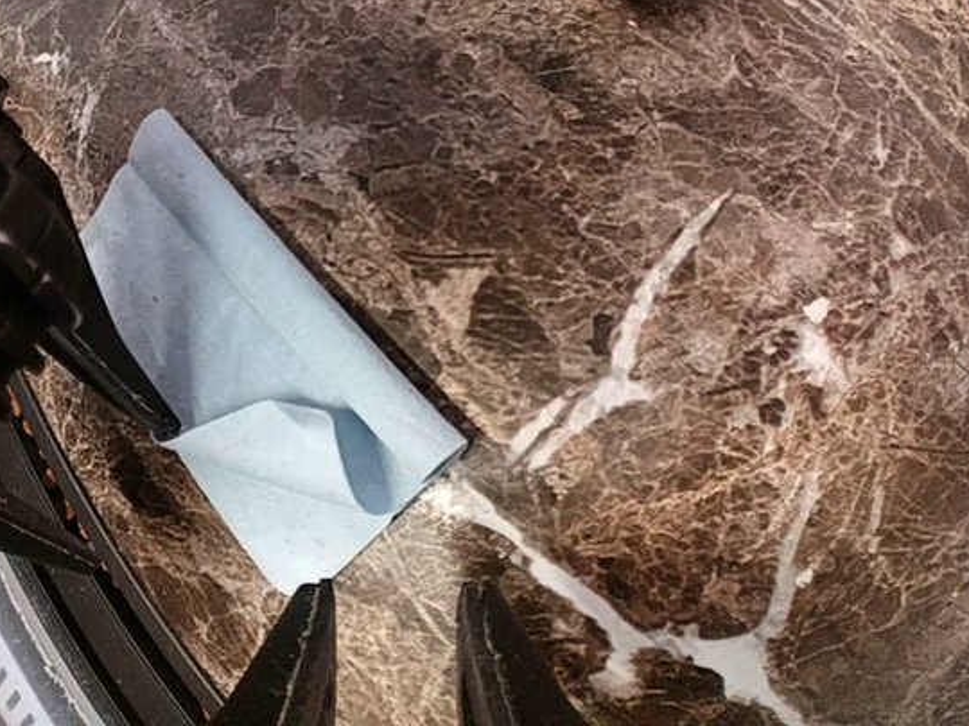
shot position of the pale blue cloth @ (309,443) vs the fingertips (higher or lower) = higher
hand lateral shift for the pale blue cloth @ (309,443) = 19 mm to the left
